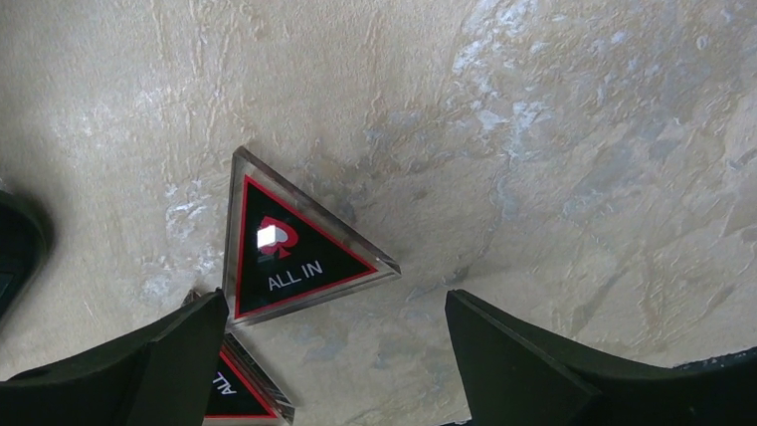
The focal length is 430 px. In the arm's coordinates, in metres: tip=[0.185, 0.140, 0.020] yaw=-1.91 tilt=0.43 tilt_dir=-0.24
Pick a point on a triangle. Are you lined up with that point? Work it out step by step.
Triangle: pixel (301, 261)
Where the gripper would land: (337, 286)
Gap right in the image ≈ -0.012 m
Gap up in the image ≈ 0.010 m
Image right, in the arm's axes = (cos(yaw), sin(yaw)) = (cos(-1.91), sin(-1.91)) = (-0.333, -0.943)
Image up, in the arm's axes = (-sin(yaw), cos(yaw)) = (0.943, -0.333)
Move = gap right · image right + gap up · image up = -0.012 · (-0.333, -0.943) + 0.010 · (0.943, -0.333) = (0.013, 0.008) m
Target = tip + move = (0.185, 0.140) + (0.013, 0.008) = (0.198, 0.148) m
Distance to move = √(0.013² + 0.008²) = 0.015 m
Lined up (within 0.02 m)? 0.015 < 0.02, so yes
